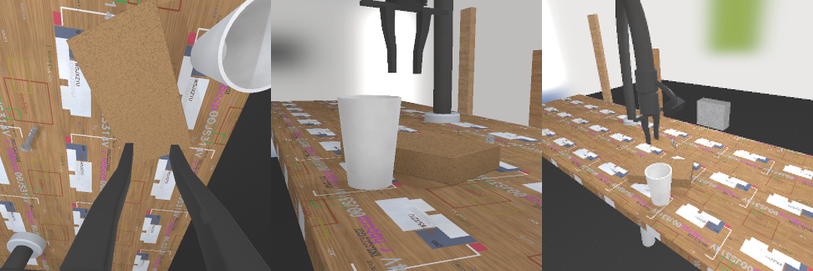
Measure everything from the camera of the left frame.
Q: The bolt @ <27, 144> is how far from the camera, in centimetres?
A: 25 centimetres
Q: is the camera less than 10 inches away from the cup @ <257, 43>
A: yes
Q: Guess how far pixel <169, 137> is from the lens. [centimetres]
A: 22 centimetres
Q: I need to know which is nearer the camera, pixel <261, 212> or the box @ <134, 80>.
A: the box @ <134, 80>
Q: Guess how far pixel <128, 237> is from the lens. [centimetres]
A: 38 centimetres
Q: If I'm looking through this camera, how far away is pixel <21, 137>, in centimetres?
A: 25 centimetres
